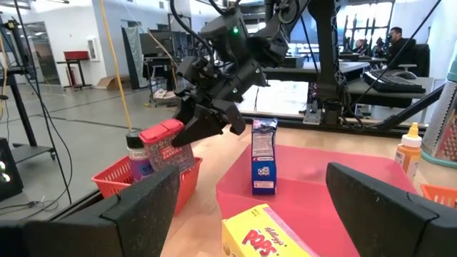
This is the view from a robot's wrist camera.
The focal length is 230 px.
- Where is the yellow carton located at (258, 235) left-right relative to the gripper fingers, and how far? Reply in plain English.
- It's 0.8 cm to the right.
- Where is the dark lid located at (133, 141) left-right relative to the gripper fingers, and how far? Reply in plain English.
- It's 16.9 cm to the left.
- Where is the small red bin located at (110, 185) left-right relative to the gripper fingers, and how far? Reply in plain English.
- It's 19.5 cm to the left.
- Where is the yellow squeeze bottle left-right relative to the gripper fingers, and how far? Reply in plain English.
- It's 29.5 cm to the right.
- What is the depth gap between the gripper fingertips and the small red bin located at (110, 185), along the approach direction only? Reply in plain English.
- 20.6 cm or so.
- As seen by the hand camera, should the hand move up or down to line up on the yellow carton? Reply in plain English.
- Down, toward the yellow carton.
